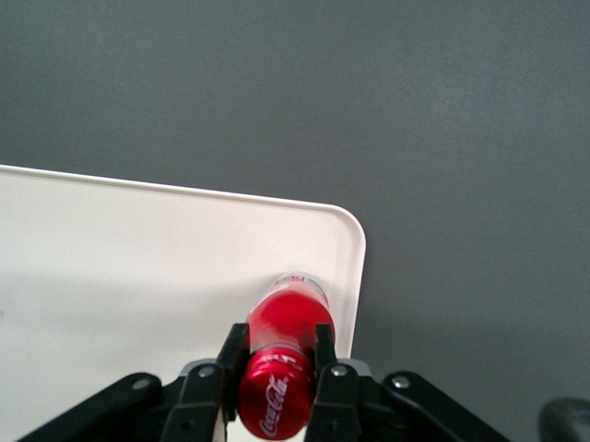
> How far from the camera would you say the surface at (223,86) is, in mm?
299 millimeters.
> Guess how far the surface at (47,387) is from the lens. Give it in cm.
32.4 centimeters.
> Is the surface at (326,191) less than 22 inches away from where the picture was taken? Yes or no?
Yes.
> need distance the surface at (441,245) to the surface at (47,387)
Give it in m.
0.384 meters.
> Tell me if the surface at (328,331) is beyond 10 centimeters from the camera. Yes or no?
Yes.
